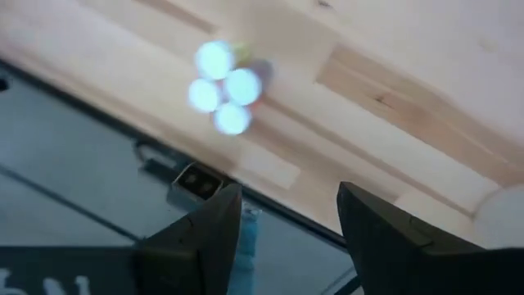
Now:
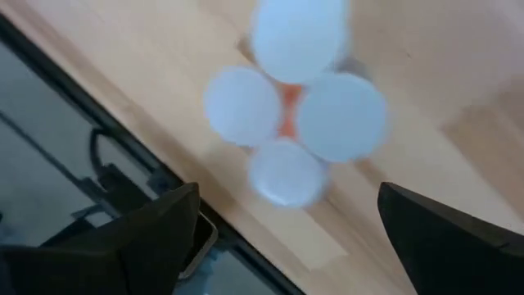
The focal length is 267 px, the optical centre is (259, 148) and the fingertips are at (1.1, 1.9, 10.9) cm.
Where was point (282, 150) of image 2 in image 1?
[225, 109]
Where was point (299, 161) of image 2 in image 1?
[234, 111]
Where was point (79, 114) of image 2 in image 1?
[124, 136]
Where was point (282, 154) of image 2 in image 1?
[227, 111]
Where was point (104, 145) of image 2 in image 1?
[144, 150]
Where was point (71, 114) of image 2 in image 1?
[117, 137]
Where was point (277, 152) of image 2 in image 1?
[225, 111]
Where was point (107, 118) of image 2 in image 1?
[141, 134]
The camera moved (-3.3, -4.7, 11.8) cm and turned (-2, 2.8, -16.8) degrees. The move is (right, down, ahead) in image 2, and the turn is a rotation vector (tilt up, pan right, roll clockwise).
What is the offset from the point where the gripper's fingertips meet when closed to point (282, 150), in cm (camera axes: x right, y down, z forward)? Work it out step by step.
In image 1: (225, 109)
Lens distortion: small
Corrected for the turn = (225, 109) rotated by (2, -2.8, 16.8) degrees = (226, 89)
Disparity in y = 89 - 150 = -61 px
Pixels from centre = 89 - 148 = -59 px
Depth = (focal length * move down - pixels from centre * move ahead) / disparity = (267 * (-4.7) - (-59) * 11.8) / (-61) = (-1254.9 - (-696.2)) / (-61) = -558.7 / (-61) = 9.2 cm
Right of the camera = (x - centre x) * depth / focal length = (282 - 259) * 9.2 / 267 = 0.8 cm
Down from the camera = (y - centre y) * depth / focal length = (150 - 148) * 9.2 / 267 = 0.1 cm
From the fingertips = (right, down, depth) - fingertips = (0.8, 0.1, 9.2) - (1.1, 1.9, 10.9) = (-0.3, -1.8, -1.7) cm
Would closing now pinch that exact spot? no
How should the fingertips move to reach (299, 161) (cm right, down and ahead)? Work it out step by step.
In image 1: (234, 111)
Lens distortion: small
Corrected for the turn = (234, 111) rotated by (2, -2.8, 16.8) degrees = (234, 94)
Disparity in y = 94 - 161 = -67 px
Pixels from centre = 94 - 148 = -54 px
Depth = (focal length * move down - pixels from centre * move ahead) / disparity = (267 * (-4.7) - (-54) * 11.8) / (-67) = (-1254.9 - (-637.2)) / (-67) = -617.7 / (-67) = 9.2 cm
Right of the camera = (x - centre x) * depth / focal length = (299 - 259) * 9.2 / 267 = 1.4 cm
Down from the camera = (y - centre y) * depth / focal length = (161 - 148) * 9.2 / 267 = 0.4 cm
From the fingertips = (right, down, depth) - fingertips = (1.4, 0.4, 9.2) - (1.1, 1.9, 10.9) = (0.3, -1.5, -1.7) cm
Would closing now pinch that exact spot? no
